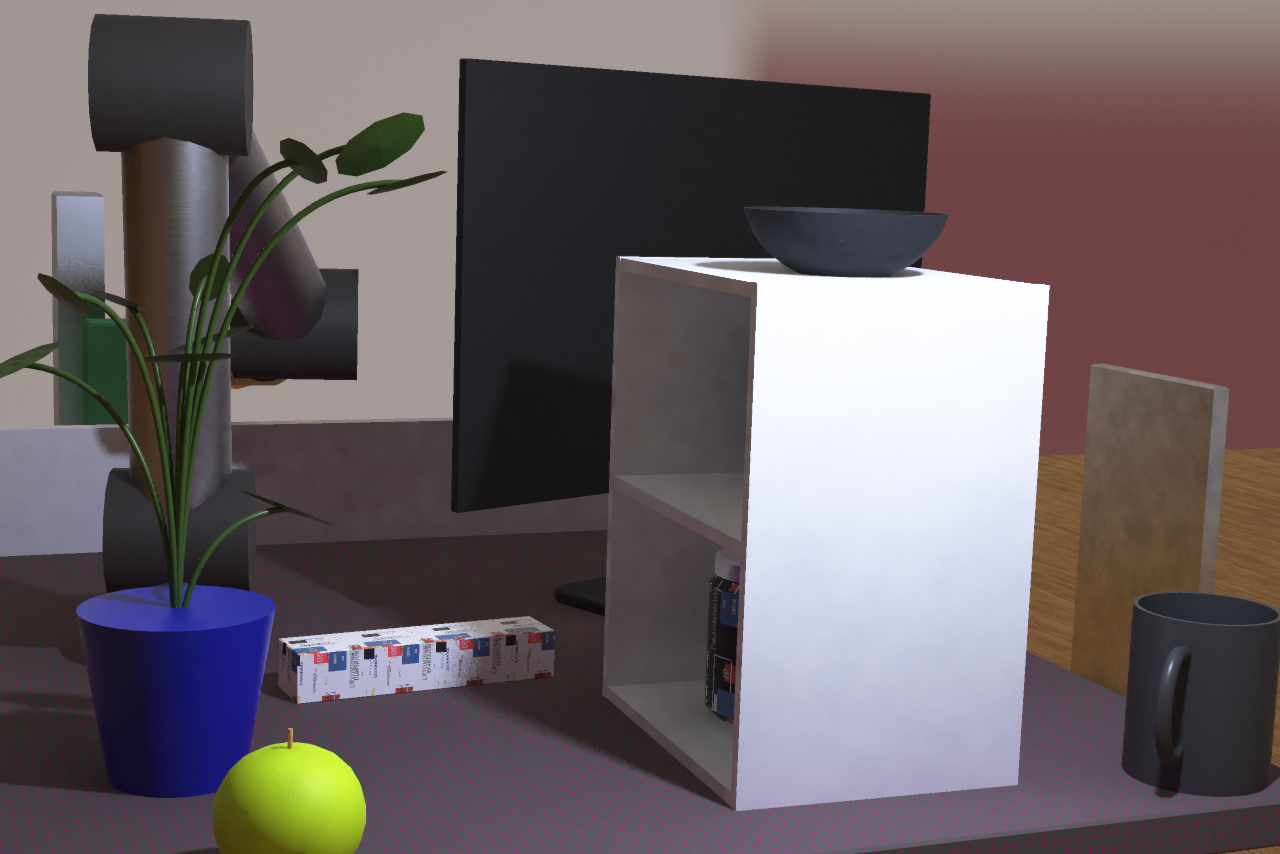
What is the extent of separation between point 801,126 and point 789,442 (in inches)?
24.28

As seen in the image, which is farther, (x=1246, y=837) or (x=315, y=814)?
(x=1246, y=837)

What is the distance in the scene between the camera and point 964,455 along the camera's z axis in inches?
43.96

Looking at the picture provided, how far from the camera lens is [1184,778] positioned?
3.793 feet

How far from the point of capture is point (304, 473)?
179.4 cm

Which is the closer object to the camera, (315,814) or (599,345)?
(315,814)

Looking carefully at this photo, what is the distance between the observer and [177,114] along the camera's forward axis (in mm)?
1241

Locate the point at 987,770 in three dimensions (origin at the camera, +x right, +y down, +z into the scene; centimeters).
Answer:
(21.3, 21.1, 115.4)

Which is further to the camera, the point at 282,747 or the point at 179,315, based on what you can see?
the point at 179,315

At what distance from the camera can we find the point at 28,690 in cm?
129.3

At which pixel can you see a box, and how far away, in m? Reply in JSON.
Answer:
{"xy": [414, 659], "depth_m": 1.316}

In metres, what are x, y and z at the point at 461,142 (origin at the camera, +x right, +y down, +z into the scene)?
(-0.131, -0.209, 1.384)

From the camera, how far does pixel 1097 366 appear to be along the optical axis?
3.694 meters

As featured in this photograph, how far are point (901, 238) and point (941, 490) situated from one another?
152mm

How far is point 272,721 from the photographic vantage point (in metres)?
1.241

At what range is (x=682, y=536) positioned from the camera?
1321 mm

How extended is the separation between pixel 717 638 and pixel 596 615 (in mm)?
331

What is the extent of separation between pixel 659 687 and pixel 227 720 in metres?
0.341
